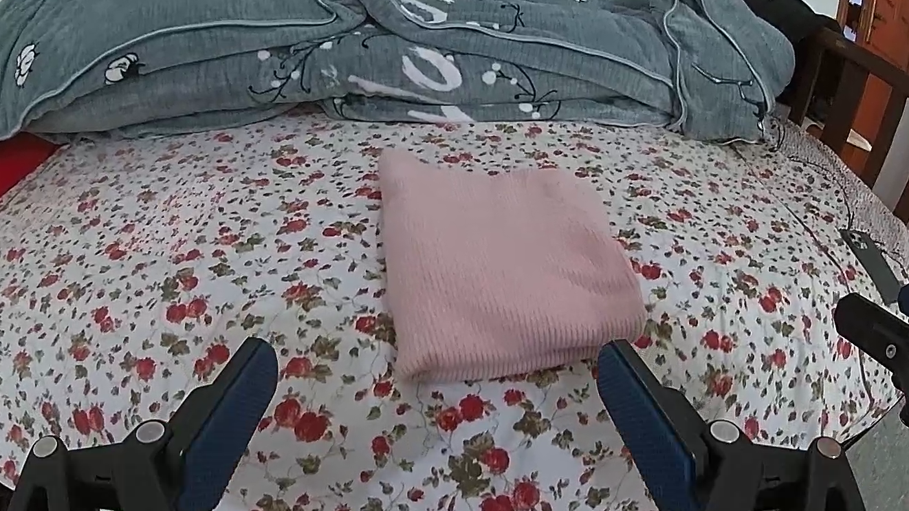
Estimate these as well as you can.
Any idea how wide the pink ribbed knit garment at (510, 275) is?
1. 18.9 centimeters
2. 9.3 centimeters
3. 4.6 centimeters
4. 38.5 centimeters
1. 18.9 centimeters

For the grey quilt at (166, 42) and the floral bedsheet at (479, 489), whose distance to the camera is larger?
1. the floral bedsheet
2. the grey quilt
2. the grey quilt

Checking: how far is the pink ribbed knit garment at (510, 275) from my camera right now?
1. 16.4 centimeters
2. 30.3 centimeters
2. 30.3 centimeters

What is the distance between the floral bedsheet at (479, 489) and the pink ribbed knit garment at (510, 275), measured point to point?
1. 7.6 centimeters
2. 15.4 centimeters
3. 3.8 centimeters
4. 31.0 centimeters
2. 15.4 centimeters

